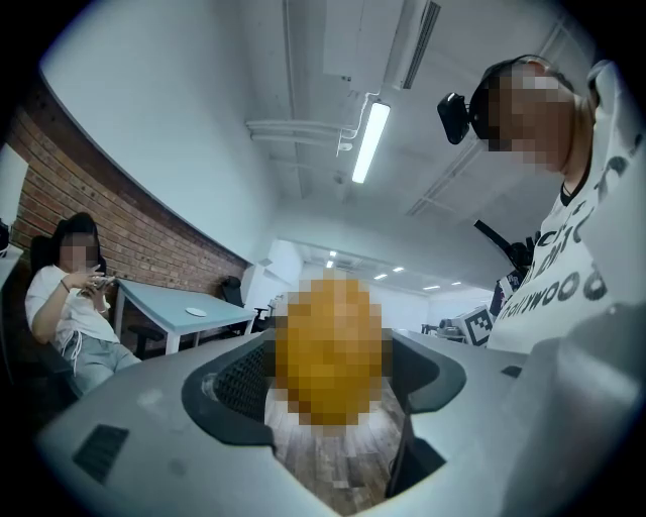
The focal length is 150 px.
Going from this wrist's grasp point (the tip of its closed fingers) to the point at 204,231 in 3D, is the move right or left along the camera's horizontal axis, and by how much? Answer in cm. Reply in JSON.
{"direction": "left", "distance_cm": 130.8}

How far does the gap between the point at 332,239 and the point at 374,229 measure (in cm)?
96.1

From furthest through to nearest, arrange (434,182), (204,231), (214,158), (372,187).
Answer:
(372,187) → (434,182) → (204,231) → (214,158)

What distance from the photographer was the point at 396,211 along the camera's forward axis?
10.927ft

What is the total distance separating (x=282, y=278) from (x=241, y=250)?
105.74 inches

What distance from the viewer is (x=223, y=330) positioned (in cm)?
225.6

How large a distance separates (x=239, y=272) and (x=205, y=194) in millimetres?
1618

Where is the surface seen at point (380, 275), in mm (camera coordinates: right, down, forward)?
(2519, 796, 6727)

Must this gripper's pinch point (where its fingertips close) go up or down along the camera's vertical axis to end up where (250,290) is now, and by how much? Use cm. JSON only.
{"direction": "down", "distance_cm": 56.6}

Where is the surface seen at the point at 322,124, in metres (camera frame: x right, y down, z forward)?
(-0.024, -1.403, 1.313)

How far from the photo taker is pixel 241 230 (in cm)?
212.0

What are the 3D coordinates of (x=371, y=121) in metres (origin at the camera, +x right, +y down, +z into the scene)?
(0.496, -1.435, 1.258)

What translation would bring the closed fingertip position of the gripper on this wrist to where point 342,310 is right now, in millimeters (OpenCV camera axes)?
(3, -22, -22)

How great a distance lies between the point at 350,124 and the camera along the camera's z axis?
1285mm

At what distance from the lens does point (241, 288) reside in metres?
2.645

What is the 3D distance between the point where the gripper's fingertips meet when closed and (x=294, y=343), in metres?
0.041

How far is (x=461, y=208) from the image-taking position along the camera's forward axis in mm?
2535

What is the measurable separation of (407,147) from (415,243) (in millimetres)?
2049

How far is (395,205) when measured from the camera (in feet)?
10.280

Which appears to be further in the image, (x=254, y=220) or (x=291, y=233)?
(x=291, y=233)

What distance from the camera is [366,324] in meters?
0.084

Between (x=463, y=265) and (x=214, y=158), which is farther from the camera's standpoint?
(x=463, y=265)

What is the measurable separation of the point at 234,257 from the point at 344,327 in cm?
269.2

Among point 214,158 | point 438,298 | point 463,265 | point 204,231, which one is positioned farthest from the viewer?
point 438,298

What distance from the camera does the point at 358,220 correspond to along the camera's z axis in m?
3.220

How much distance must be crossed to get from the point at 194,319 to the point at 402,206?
12.387 ft

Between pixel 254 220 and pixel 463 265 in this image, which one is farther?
pixel 463 265
